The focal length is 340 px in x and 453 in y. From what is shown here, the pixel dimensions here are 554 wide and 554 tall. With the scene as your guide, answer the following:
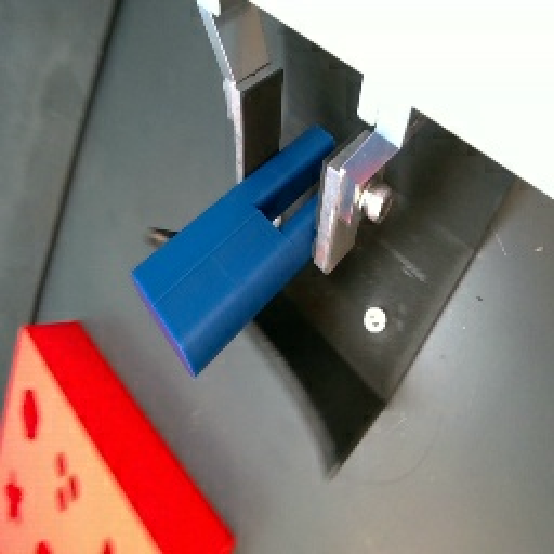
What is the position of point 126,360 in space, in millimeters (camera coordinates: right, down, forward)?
(-127, 54, 299)

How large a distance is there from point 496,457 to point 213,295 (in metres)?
0.14

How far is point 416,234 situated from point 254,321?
86 millimetres

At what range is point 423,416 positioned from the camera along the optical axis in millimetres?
171

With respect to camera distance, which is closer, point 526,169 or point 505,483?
point 526,169

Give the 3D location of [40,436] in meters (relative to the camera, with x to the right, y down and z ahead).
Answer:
(-0.194, 0.099, 0.282)

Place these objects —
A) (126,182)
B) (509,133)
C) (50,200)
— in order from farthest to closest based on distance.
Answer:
(50,200) → (126,182) → (509,133)

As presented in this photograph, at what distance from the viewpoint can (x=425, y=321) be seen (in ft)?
0.54

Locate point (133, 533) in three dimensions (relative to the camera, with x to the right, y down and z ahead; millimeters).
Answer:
(-89, 123, 217)

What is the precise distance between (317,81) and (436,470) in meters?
0.16

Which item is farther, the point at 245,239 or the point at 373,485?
the point at 373,485

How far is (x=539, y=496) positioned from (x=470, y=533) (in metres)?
0.03

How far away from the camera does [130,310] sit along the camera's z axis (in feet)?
0.97

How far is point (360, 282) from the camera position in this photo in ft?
0.59

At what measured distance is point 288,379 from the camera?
0.14 meters

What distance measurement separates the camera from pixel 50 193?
1.121ft

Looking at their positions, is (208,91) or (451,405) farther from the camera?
(208,91)

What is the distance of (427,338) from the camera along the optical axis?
0.17 metres

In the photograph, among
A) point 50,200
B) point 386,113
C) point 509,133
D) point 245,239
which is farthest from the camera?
point 50,200

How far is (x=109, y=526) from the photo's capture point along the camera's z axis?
0.23 meters

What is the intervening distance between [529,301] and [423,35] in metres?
0.12

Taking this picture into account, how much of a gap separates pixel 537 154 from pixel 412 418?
13.6cm

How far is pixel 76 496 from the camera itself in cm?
25.2
